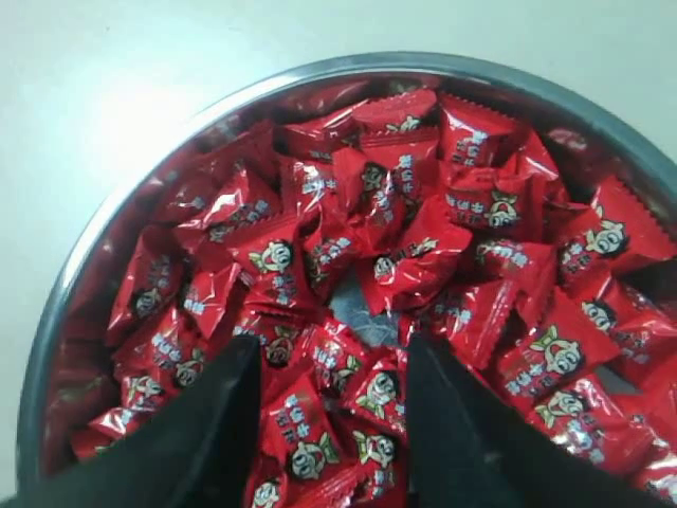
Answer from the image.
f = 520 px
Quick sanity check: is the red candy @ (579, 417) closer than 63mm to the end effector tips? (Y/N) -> N
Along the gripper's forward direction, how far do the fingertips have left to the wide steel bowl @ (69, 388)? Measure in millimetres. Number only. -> 56
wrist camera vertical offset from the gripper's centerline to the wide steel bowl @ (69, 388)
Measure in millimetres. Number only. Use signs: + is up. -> -46
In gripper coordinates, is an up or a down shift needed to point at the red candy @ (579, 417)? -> down
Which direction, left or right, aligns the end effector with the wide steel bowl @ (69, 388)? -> left
